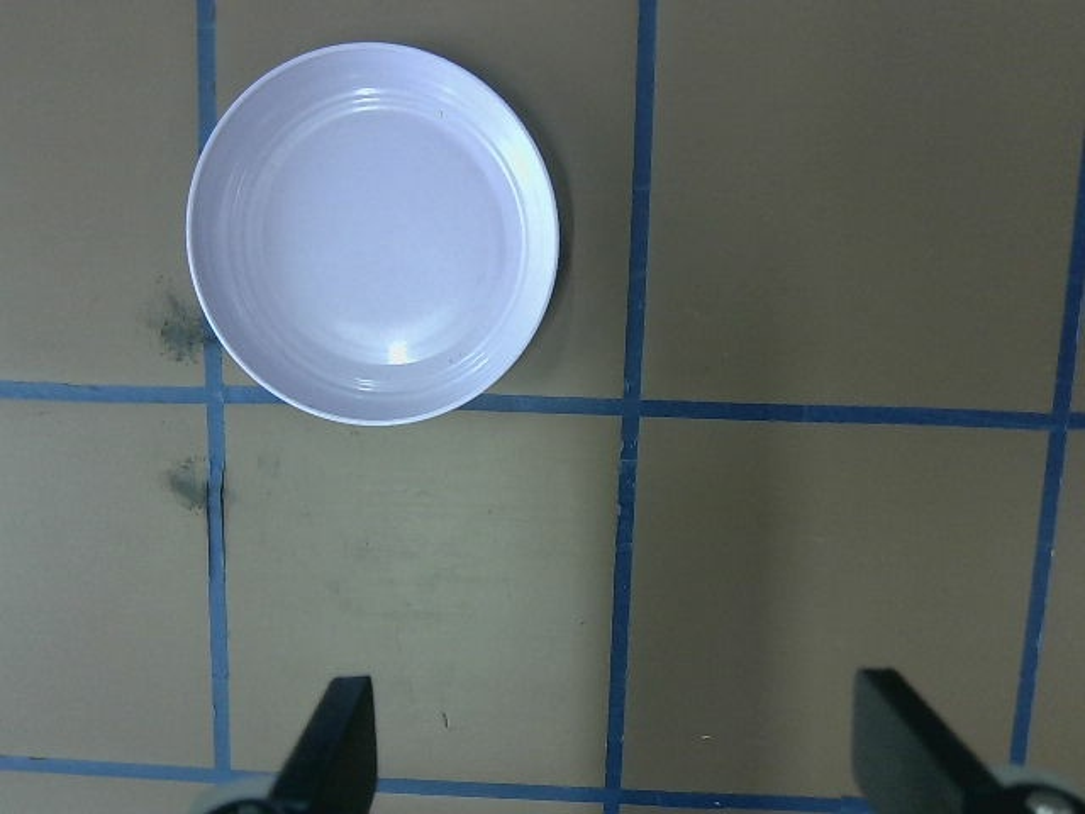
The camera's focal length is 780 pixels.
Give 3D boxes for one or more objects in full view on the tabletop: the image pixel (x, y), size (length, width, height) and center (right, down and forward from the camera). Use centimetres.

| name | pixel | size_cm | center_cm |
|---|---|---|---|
| white plate | [372, 229] | [19.3, 19.1, 2.3] | [-8.9, -9.0, 42.7] |

